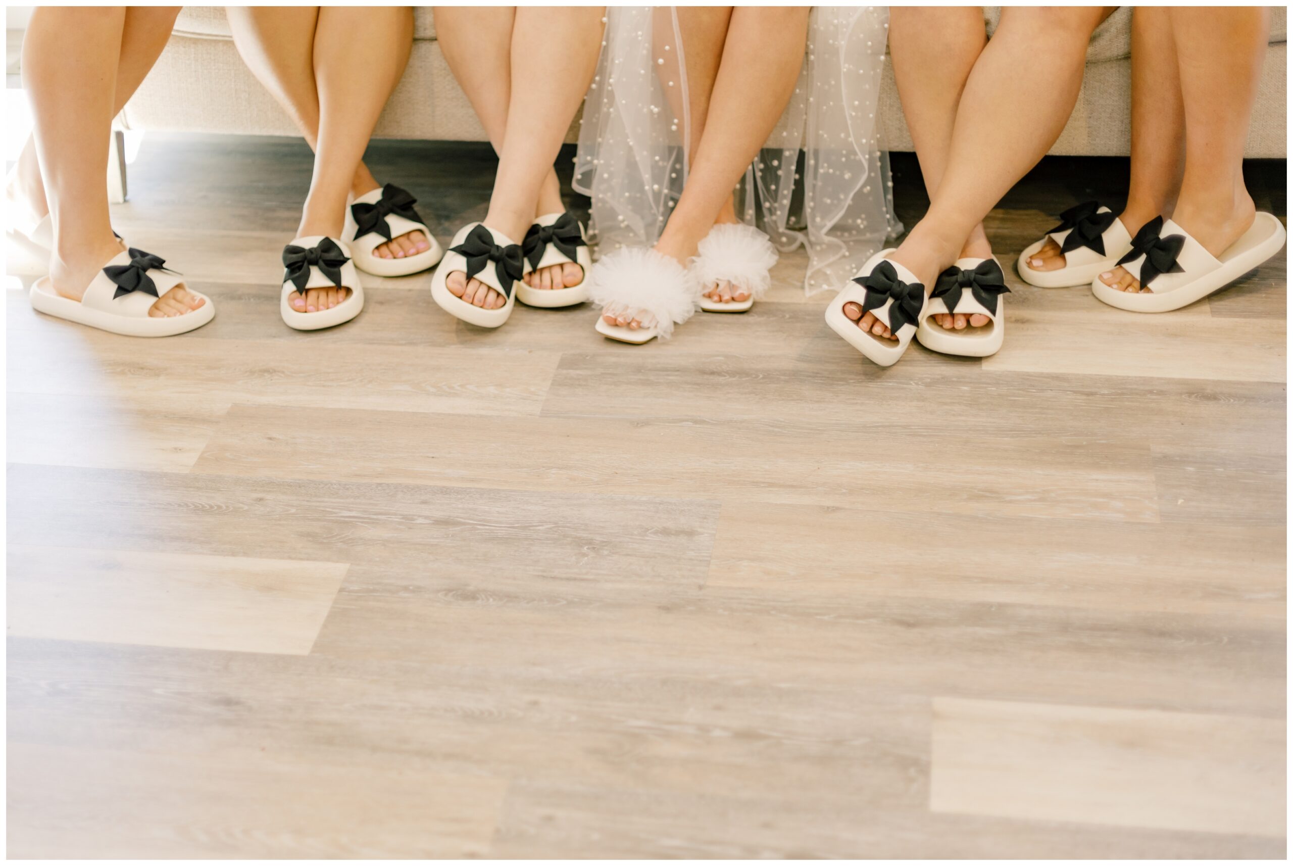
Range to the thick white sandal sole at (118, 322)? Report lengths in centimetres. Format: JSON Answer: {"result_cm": 233}
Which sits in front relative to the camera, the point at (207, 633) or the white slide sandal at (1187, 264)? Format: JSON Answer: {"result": "point at (207, 633)"}
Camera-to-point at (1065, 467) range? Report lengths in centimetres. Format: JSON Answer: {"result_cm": 202}
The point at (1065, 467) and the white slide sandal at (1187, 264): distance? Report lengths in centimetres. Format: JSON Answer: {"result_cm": 42}
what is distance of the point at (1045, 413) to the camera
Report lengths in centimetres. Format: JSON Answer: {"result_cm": 211}
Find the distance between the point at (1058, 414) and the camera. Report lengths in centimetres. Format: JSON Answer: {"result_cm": 211}
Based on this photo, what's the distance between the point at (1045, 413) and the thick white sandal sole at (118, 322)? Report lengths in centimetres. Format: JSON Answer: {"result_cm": 124}
